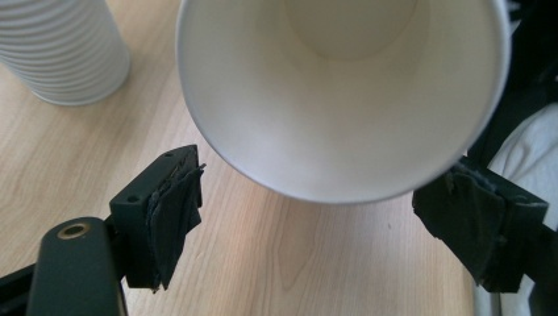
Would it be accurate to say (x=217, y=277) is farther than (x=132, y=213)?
Yes

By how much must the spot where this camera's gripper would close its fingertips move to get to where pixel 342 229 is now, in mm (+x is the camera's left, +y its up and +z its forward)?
(-35, -42, 86)

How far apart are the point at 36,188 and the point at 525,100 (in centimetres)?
40.5

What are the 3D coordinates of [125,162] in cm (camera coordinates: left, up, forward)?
(10.4, -0.3, 19.4)

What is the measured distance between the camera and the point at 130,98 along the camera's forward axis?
0.214 m

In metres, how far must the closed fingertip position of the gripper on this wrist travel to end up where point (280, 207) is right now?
0.090

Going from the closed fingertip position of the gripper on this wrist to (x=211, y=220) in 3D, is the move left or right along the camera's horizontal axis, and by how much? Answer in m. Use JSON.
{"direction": "left", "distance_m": 0.054}

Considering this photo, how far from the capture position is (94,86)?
0.197m

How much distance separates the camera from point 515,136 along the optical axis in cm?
24.7

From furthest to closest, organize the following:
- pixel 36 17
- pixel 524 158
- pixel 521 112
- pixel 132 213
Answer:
pixel 521 112 > pixel 524 158 > pixel 36 17 > pixel 132 213

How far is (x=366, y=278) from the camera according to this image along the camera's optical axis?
0.619 feet

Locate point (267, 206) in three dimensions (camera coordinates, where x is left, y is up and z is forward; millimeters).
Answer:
(8, -33, 198)

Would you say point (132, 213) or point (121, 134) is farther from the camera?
point (121, 134)

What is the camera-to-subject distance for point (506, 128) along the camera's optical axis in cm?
25.9

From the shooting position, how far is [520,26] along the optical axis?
0.929 ft

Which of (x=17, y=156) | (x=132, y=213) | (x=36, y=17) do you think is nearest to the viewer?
(x=132, y=213)

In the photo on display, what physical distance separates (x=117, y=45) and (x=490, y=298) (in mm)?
316

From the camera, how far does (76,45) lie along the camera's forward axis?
0.554 feet

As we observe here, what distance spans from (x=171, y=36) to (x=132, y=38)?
0.031m

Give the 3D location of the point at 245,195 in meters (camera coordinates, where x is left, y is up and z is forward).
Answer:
(0.023, -0.026, 0.198)

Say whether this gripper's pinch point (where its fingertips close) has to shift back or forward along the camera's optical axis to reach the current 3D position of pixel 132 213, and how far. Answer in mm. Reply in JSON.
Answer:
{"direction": "back", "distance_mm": 49}

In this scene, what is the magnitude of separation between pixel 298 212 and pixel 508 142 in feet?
0.653

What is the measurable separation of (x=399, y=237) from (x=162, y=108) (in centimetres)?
19.8

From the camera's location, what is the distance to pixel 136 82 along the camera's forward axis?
0.721 feet

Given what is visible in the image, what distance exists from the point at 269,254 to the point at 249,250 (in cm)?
1.3

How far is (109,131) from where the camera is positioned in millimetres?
201
